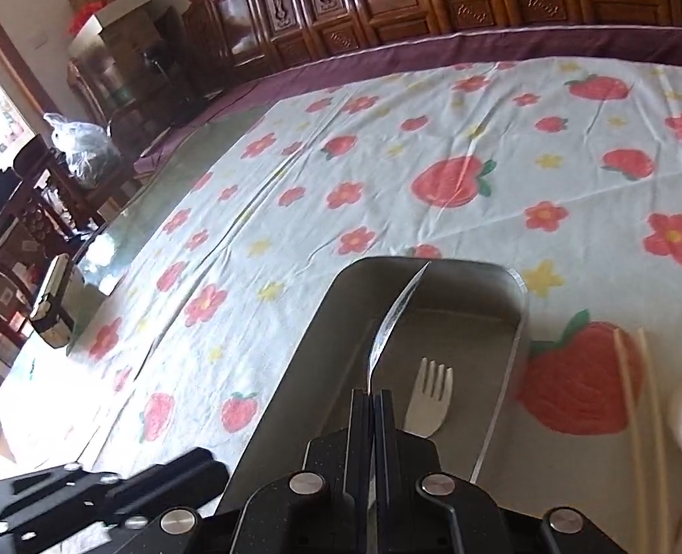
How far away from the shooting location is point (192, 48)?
5.449ft

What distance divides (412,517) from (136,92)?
6.517 ft

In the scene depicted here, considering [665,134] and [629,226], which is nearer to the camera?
[629,226]

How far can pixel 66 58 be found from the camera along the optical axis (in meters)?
1.54

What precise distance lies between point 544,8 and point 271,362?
1157 millimetres

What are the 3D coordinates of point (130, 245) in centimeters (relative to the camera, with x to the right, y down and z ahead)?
(-35.9, -5.8, 62.8)

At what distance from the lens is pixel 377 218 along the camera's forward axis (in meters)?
0.38

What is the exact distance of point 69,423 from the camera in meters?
0.39

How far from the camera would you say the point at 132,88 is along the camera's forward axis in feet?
5.08

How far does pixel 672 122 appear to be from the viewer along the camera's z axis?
29.6 cm

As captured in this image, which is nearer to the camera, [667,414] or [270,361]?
[667,414]

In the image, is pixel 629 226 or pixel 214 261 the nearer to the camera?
pixel 629 226

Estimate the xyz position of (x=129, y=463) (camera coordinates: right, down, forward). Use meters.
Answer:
(-0.195, 0.164, 0.306)

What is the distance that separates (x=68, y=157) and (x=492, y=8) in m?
1.80

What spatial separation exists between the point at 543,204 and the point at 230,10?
168.1cm

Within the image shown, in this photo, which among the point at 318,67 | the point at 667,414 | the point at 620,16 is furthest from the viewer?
the point at 318,67

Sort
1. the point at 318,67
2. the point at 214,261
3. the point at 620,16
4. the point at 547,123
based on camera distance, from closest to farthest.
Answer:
the point at 547,123
the point at 214,261
the point at 620,16
the point at 318,67

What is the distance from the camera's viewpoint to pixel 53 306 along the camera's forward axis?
504mm

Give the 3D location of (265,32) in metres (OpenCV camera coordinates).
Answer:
(-0.319, -0.986, 1.416)

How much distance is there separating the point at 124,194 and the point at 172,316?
1519 millimetres

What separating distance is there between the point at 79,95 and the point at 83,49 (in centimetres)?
24.8

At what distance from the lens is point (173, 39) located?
1659mm

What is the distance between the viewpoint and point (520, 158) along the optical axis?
35.1cm
